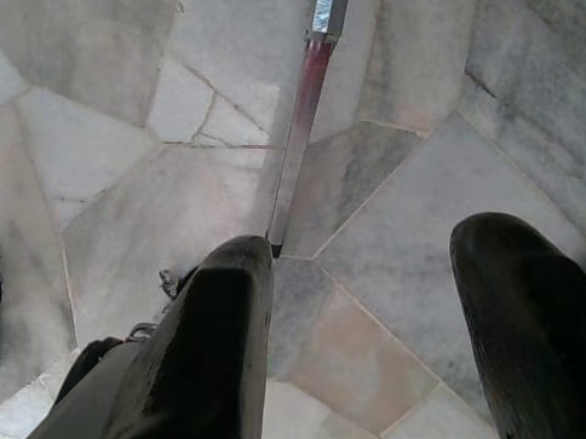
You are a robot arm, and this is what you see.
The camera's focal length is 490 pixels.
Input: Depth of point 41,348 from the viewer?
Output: 0.619 meters
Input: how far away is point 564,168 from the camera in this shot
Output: 0.674 meters
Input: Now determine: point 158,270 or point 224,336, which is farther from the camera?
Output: point 158,270
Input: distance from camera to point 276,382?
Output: 0.646 meters
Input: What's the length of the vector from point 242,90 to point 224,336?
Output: 0.607 meters
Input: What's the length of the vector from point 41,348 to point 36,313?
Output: 0.046 meters
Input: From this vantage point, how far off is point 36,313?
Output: 0.619 meters
